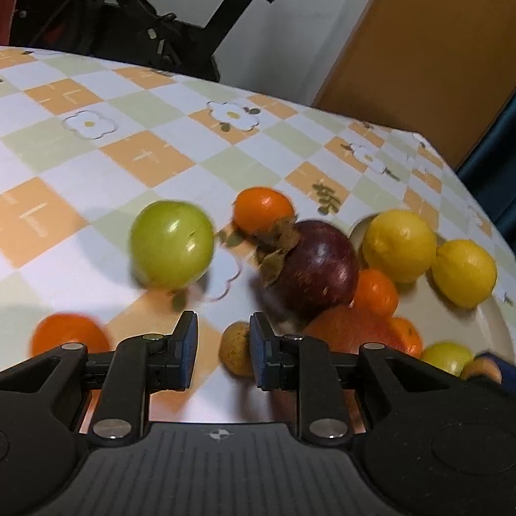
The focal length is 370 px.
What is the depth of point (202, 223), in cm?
18.8
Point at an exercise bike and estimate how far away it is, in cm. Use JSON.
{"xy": [62, 11], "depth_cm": 87.0}
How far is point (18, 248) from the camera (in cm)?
18.3
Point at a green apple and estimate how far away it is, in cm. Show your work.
Location: (171, 237)
Edges: (172, 200), (172, 289)
Size in the image = 289 - 200 = 89 px
Actual size ≈ 4.5 cm
Distance = focal length × actual size / size in the image = 370 × 4.5 / 89 = 18.7 cm
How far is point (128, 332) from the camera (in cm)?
17.6
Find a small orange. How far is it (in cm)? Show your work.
Location: (258, 206)
Edges: (234, 223), (282, 193)
Size in the image = √((282 - 234)² + (223 - 193)²) = 57 px
Actual size ≈ 3.7 cm
Distance = focal length × actual size / size in the image = 370 × 3.7 / 57 = 24.0 cm
